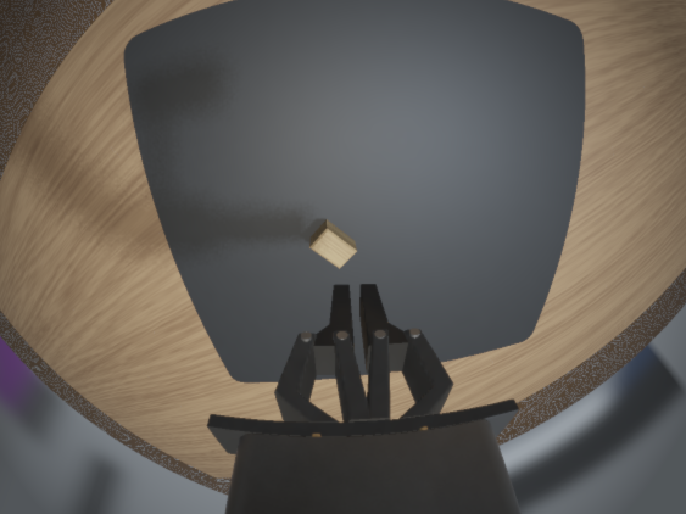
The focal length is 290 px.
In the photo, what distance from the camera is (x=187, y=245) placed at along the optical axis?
24.0cm

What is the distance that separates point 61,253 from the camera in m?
0.23

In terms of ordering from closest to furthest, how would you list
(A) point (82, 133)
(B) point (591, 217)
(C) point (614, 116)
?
(A) point (82, 133) → (C) point (614, 116) → (B) point (591, 217)

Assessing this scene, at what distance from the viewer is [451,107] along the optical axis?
0.641 feet

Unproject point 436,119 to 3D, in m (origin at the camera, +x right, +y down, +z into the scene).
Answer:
(0.075, -0.107, 0.200)

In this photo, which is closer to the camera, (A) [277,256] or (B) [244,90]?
(B) [244,90]

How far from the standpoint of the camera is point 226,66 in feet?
0.55

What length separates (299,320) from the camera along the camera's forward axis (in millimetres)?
293

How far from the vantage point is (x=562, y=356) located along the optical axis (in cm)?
39.9

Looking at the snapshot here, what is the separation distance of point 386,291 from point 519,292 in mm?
172

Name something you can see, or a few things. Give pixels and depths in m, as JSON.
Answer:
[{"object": "block", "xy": [333, 244], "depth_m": 0.226}]

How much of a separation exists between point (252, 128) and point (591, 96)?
1.095 feet

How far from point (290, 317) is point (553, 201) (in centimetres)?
30.5

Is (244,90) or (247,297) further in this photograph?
(247,297)

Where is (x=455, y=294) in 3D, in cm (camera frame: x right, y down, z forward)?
(12.0, 4.0, 29.1)

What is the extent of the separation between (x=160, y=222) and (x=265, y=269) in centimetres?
11.0

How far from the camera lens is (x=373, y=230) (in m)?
0.25

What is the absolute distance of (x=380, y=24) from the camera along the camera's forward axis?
16.0cm
